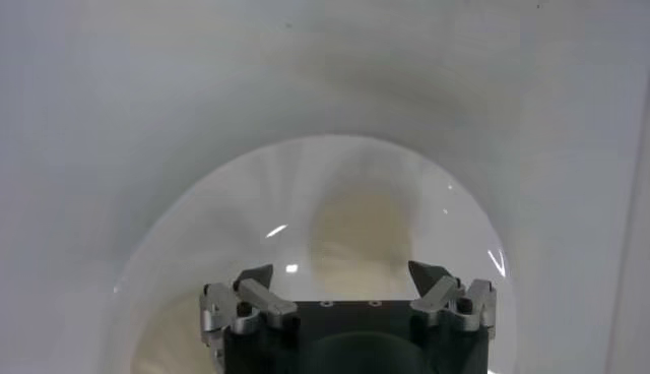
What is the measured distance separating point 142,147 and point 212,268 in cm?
9.5

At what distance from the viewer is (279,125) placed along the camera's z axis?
0.248 m

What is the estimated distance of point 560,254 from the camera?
325 mm

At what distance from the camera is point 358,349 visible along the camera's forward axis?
13.2 cm

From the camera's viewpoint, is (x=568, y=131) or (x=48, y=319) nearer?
(x=48, y=319)

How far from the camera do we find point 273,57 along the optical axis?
0.801 feet

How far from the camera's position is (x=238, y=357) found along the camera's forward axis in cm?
13.2

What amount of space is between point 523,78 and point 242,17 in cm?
24.7

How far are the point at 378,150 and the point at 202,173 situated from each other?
0.412 feet

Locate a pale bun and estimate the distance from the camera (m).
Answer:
(355, 239), 0.263 m

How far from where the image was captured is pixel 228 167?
21.9 cm

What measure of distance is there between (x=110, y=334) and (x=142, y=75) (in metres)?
0.170

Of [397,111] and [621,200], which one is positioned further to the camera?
[621,200]

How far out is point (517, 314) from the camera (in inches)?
12.38

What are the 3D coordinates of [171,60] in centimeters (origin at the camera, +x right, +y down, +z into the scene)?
(-10.7, -9.0, 22.7)

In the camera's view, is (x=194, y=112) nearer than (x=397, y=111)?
Yes

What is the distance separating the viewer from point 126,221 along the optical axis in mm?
224

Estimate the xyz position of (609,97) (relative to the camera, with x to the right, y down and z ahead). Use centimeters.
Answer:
(27.9, -9.5, 32.7)
